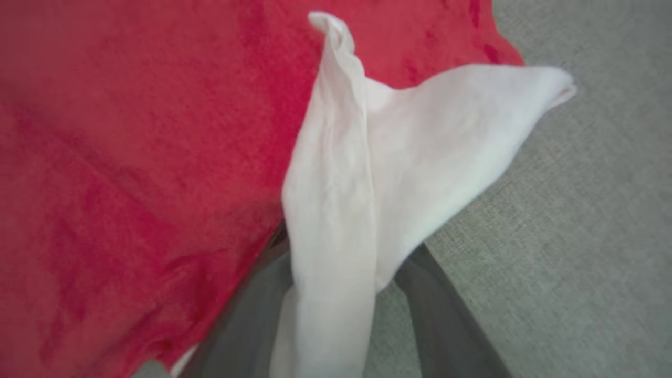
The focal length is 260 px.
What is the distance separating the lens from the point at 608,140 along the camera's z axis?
97mm

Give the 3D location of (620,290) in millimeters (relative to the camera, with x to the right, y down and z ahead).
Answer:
(110, 39, 93)

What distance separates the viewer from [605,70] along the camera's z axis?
0.097 meters

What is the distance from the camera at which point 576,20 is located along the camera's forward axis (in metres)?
0.099

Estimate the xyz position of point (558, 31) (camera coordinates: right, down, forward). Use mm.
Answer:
(90, -63, 98)

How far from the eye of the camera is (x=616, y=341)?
0.298 ft

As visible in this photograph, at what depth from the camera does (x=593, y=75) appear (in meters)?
0.097

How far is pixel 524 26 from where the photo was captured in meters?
0.100

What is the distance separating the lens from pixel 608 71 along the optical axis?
9.7cm

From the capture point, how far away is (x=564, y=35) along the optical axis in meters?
0.098

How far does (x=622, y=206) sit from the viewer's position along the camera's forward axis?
0.316 ft

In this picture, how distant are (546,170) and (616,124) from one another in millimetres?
34

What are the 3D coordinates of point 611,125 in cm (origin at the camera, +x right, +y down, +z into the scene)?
(11.0, -2.5, 9.7)
